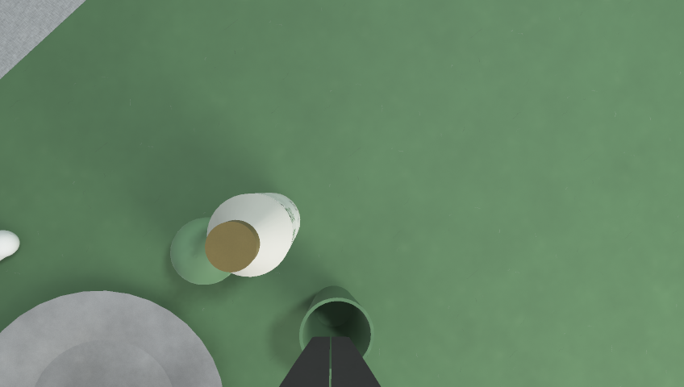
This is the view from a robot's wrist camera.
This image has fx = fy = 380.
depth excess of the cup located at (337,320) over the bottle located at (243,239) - 19.3cm
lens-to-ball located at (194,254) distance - 34.4cm
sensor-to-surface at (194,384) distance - 40.0cm
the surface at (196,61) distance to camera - 40.8cm
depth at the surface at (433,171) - 42.5cm
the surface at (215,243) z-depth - 22.2cm
